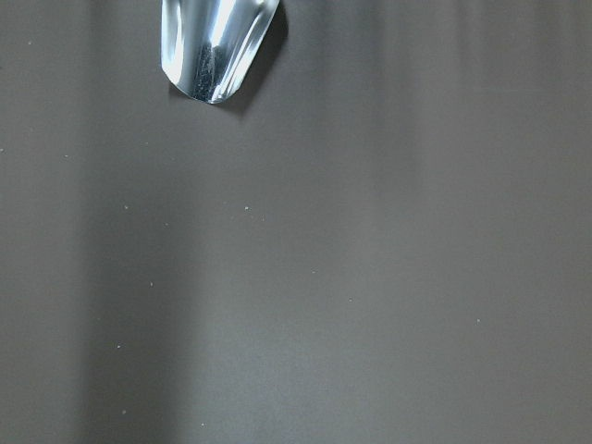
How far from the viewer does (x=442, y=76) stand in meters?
0.38

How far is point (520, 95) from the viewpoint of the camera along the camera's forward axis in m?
0.38

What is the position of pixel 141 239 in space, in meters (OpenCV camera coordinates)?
(-0.134, 0.016, 0.368)

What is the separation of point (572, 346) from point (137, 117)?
0.43 metres

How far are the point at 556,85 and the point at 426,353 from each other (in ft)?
0.87

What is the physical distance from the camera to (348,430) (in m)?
0.37

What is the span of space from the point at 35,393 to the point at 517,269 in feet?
1.41

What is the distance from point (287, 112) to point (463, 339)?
0.826 ft

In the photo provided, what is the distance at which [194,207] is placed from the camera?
370 mm

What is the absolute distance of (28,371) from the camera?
0.36 m

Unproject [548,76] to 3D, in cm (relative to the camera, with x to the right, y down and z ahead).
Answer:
(22.5, -13.0, 38.3)

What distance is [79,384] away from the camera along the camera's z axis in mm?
363

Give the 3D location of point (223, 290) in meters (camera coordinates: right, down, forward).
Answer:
(-0.064, 0.061, 0.369)

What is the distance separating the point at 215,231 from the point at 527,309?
0.926ft

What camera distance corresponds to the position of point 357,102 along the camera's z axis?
0.38 meters

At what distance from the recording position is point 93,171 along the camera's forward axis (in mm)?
368

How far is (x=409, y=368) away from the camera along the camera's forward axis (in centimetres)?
37.3
